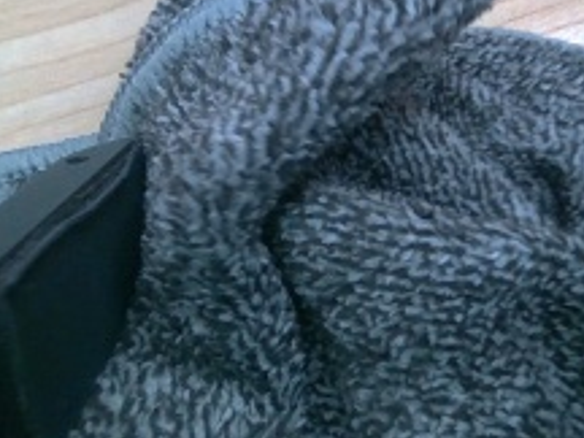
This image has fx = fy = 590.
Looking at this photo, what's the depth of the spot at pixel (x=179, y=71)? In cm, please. I'd say 8.9 centimeters.
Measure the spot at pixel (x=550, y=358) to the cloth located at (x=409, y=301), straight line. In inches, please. approx 1.0 inches
